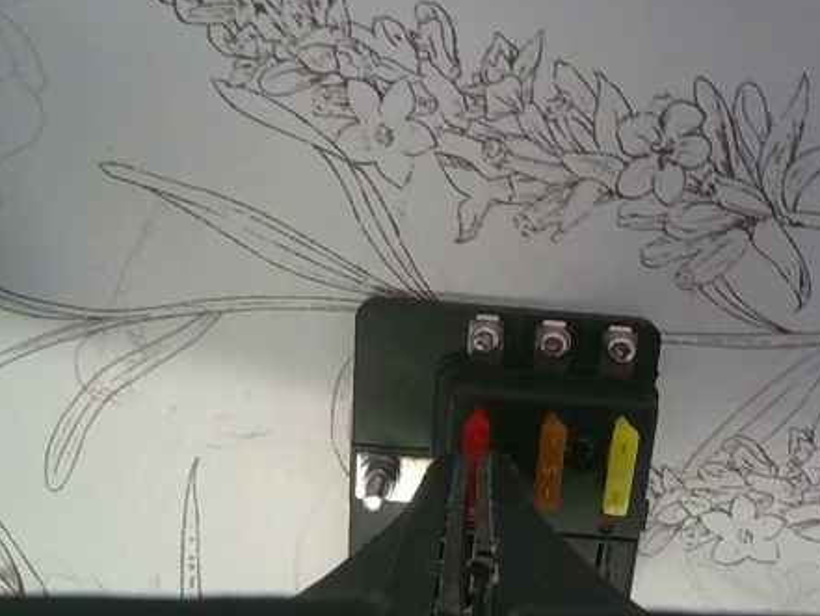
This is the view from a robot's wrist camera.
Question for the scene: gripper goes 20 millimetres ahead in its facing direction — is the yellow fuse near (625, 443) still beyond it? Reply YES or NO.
NO
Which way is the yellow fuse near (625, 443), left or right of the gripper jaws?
right
